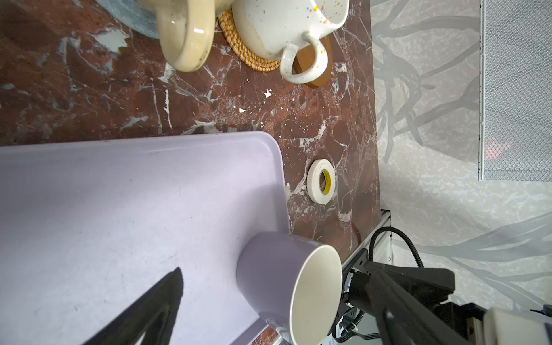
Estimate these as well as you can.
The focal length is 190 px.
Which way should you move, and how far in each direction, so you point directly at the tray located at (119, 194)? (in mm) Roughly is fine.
left: 116 / up: 7
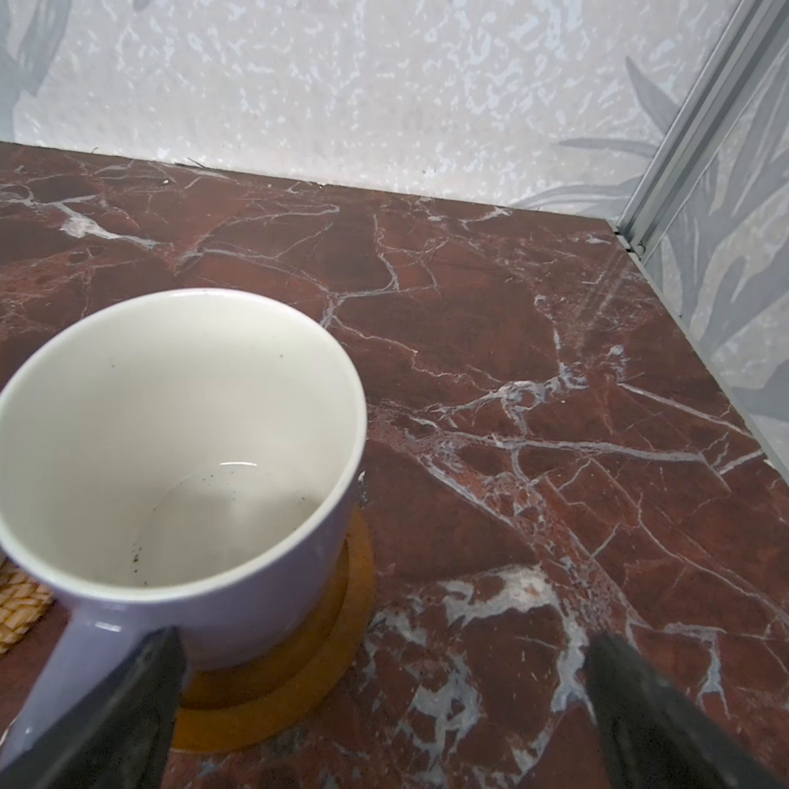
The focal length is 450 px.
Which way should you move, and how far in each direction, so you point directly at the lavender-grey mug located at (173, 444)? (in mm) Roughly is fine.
left: 65 / up: 8
